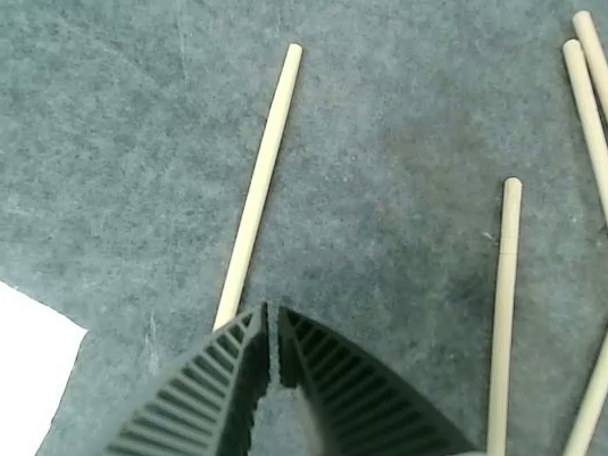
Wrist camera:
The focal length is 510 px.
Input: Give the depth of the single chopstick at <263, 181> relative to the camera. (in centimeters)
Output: 16.1 centimeters.
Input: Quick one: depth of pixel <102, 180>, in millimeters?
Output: 154 millimeters.
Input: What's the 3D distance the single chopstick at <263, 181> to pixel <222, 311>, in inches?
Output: 1.7 inches.
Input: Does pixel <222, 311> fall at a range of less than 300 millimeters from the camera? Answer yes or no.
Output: Yes.
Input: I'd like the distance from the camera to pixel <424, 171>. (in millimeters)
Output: 172 millimeters.
